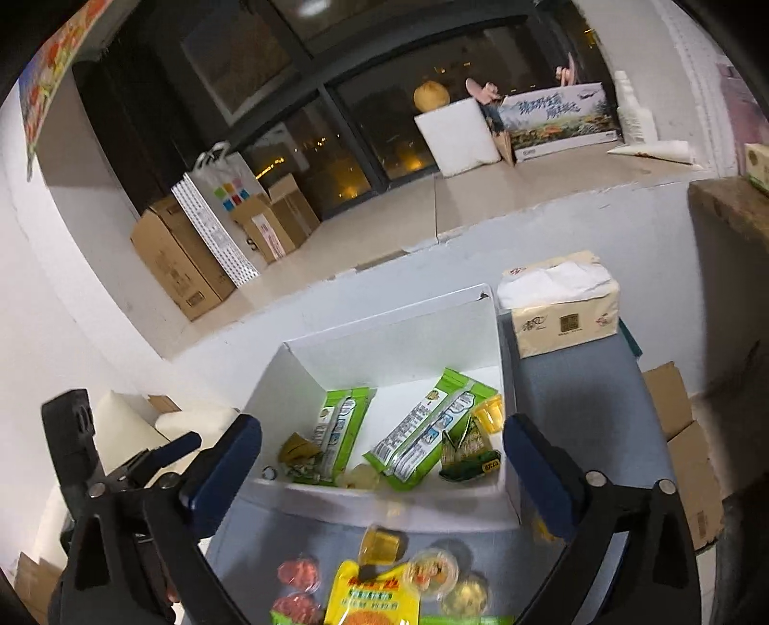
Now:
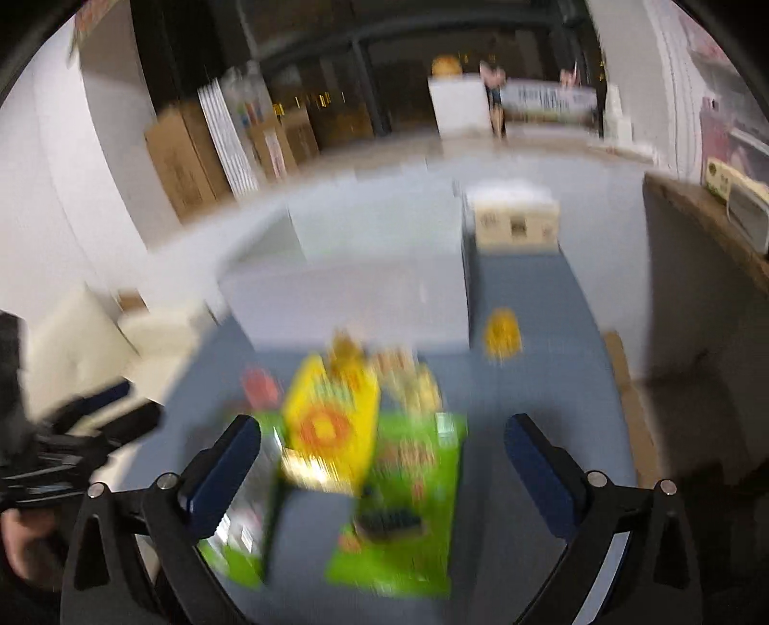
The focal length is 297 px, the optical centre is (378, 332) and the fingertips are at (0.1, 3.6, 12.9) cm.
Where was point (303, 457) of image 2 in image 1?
out of view
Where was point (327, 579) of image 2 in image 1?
out of view
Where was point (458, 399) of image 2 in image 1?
[505, 588]
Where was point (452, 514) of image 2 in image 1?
out of view
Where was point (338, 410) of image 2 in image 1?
[378, 612]
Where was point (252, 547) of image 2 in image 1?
out of view
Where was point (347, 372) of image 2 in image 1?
[384, 578]
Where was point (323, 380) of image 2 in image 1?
[360, 589]
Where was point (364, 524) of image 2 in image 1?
out of view
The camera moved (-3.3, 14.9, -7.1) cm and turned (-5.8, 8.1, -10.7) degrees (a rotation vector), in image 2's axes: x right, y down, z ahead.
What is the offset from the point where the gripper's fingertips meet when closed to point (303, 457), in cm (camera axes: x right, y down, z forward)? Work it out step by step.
In image 1: out of view, so can't triangulate
Depth by eye: about 22.9 cm
Right of the camera: about -6.4 cm
Down from the camera: about 10.5 cm
Offset = (right, down, depth) - fingertips = (-6.4, 10.5, 22.9) - (0.1, 3.6, 12.9) = (-6.5, 6.9, 10.0) cm
Between the fingers? no
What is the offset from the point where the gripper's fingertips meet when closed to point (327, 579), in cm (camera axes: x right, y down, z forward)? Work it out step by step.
In image 1: out of view, so can't triangulate
Depth by eye: about 16.4 cm
Right of the camera: about -3.9 cm
Down from the camera: about 18.7 cm
Offset = (right, down, depth) - fingertips = (-3.9, 18.7, 16.4) - (0.1, 3.6, 12.9) = (-4.0, 15.1, 3.5) cm
Between the fingers? no
